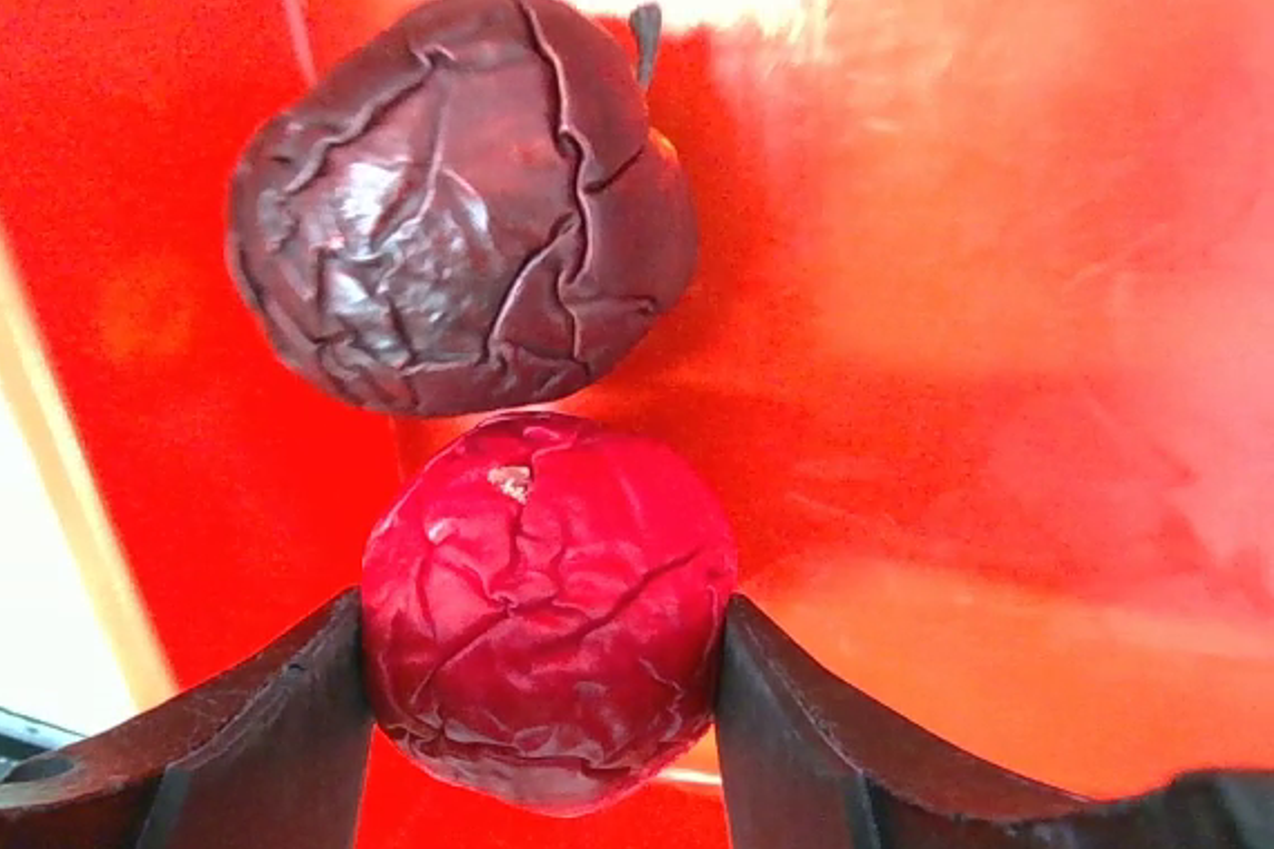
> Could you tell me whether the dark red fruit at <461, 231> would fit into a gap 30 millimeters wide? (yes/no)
no
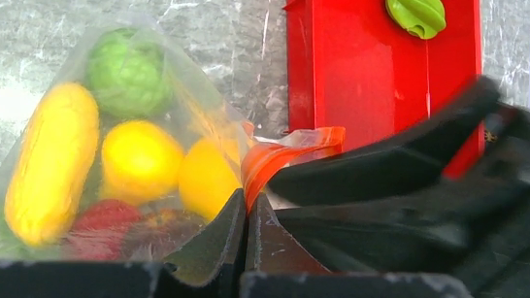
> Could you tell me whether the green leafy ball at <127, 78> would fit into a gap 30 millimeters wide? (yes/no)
no
